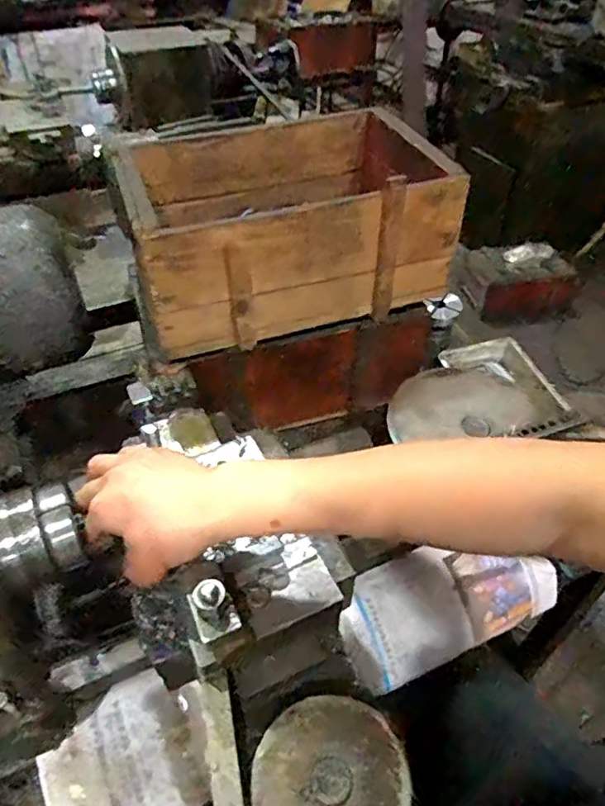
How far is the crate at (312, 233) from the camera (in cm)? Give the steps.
Edges: (134, 252), (467, 198)
True size ≈ 41.0 cm
Size in the image = √((467 − 134)² + (252 − 198)²) = 337 px
Focal length ≈ 570 px
Distance from the camera = focal length × true size ÷ size in the image = 570 × 41.0 ÷ 337 = 69.3 cm
